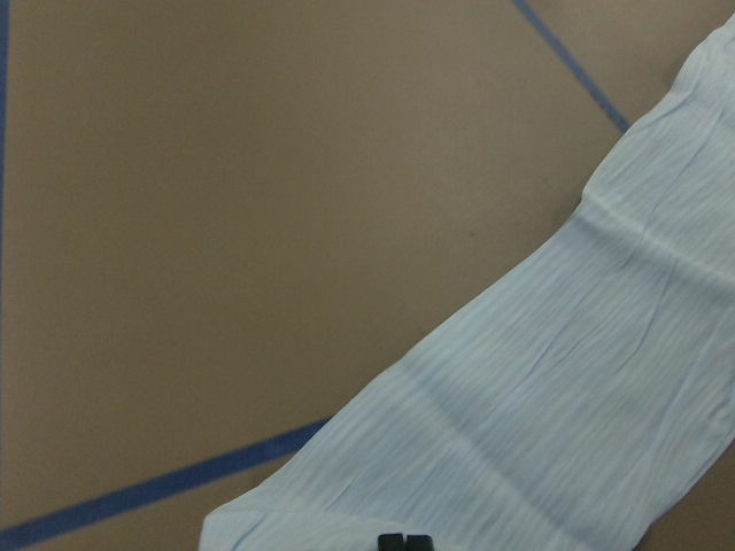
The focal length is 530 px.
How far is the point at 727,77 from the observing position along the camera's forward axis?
404 millimetres

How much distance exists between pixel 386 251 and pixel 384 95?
5.24 inches

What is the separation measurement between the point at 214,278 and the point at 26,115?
7.17 inches

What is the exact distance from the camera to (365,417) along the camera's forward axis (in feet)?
0.819

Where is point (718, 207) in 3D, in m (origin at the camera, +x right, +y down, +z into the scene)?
(0.219, -0.045, 0.333)

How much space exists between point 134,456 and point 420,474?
0.127 m

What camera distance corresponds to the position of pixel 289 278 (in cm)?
29.0

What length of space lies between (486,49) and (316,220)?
20.9 centimetres

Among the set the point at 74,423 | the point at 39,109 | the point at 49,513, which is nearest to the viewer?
the point at 49,513

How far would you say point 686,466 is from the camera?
0.797 feet

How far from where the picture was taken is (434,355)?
10.57 inches

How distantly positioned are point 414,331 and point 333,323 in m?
0.042

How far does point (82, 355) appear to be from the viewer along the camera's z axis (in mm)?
259

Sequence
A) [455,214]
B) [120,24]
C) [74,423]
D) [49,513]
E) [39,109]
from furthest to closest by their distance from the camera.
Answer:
[120,24] > [39,109] > [455,214] > [74,423] > [49,513]

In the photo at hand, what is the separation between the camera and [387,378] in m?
0.261

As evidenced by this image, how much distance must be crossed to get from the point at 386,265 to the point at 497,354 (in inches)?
3.02

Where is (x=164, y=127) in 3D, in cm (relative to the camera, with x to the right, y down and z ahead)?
(-13.1, -9.7, 34.4)

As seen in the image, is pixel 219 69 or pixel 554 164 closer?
pixel 554 164

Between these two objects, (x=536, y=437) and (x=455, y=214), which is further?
(x=455, y=214)

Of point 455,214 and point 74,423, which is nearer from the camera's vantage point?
point 74,423

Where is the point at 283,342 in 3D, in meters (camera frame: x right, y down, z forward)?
(-0.043, 0.032, 0.269)

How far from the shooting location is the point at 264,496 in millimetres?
229

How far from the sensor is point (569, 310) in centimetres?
28.7
